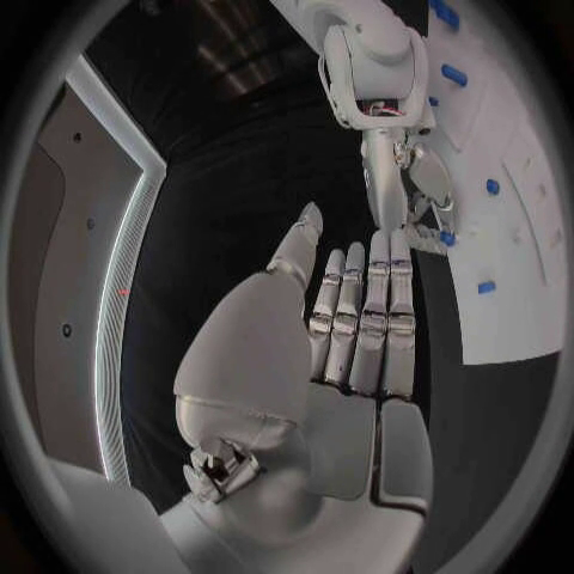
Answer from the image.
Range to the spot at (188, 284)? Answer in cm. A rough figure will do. Estimated at 82 centimeters.
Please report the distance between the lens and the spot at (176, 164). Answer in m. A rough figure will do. It's roughly 1.16 meters from the lens.
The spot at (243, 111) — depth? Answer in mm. It's roughly 1039 millimeters from the lens.
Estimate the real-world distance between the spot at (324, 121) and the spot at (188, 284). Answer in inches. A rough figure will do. They're about 47 inches apart.
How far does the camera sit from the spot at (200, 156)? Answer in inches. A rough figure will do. Around 42 inches.
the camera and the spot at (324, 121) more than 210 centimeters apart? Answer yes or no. No.
